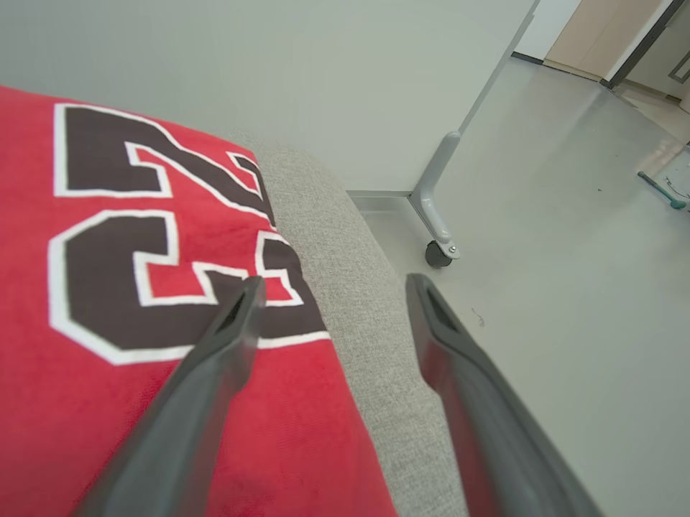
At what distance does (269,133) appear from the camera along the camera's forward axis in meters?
0.600

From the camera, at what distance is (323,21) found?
0.495 meters

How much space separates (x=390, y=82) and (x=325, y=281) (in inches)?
20.17

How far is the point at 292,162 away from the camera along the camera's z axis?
320 mm

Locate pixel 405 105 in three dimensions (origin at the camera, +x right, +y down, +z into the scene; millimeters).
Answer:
(114, -285, 666)

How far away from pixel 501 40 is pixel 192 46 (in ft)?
1.693

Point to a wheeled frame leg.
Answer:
(437, 222)

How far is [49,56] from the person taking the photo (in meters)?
0.397

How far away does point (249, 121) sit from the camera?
56.9 cm

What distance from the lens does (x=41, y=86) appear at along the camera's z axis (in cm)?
41.6

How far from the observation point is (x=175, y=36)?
0.437m

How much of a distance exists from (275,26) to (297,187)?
0.324 meters

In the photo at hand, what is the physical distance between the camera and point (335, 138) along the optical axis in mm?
665

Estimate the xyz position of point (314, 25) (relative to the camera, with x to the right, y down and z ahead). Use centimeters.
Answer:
(-4.3, -33.2, 49.5)
